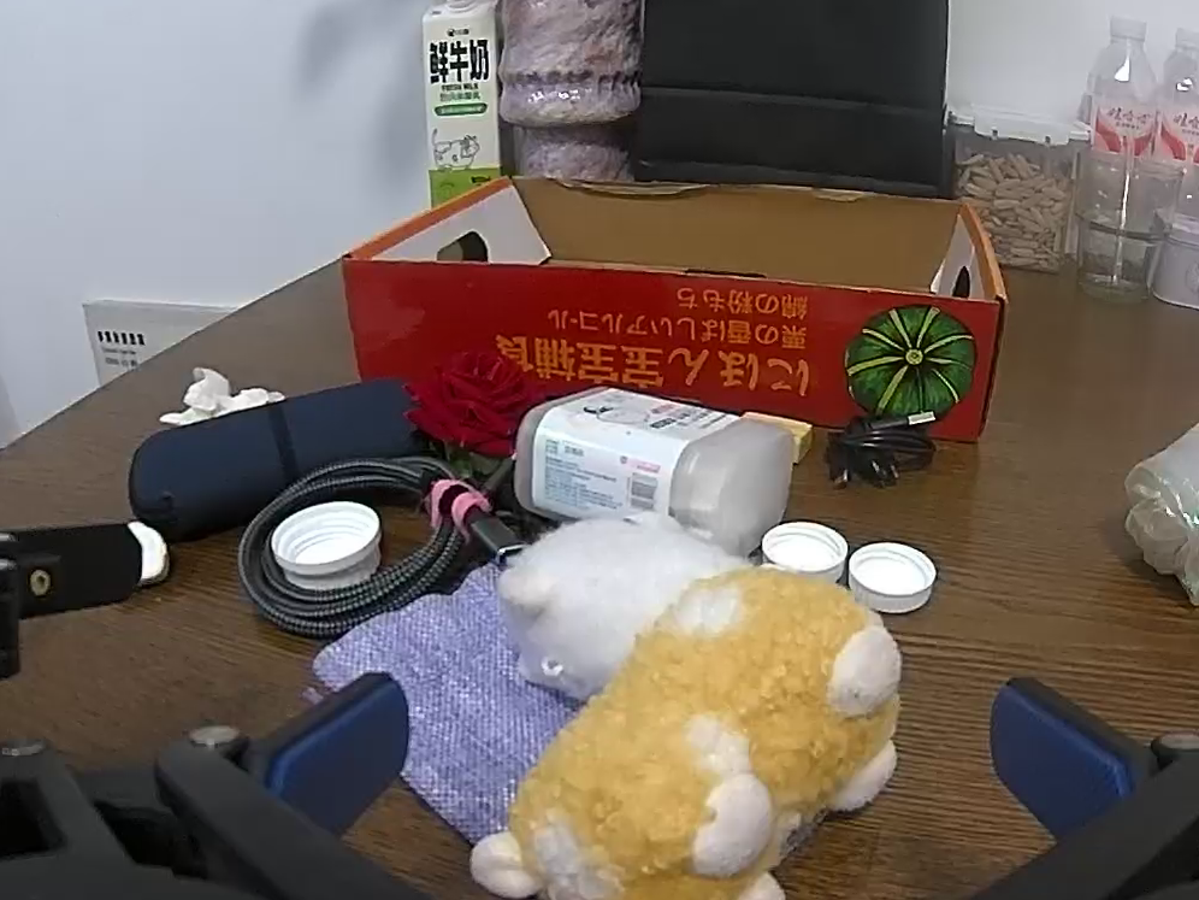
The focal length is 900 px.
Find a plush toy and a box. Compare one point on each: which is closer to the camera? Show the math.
Plush toy: at (744, 718), depth ~ 18.2 cm
Box: at (824, 305), depth ~ 39.1 cm
Comparison: 18.2 < 39.1
Closer to the camera: plush toy
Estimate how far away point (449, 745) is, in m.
0.232
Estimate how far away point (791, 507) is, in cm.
35.9
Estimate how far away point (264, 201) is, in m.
1.002
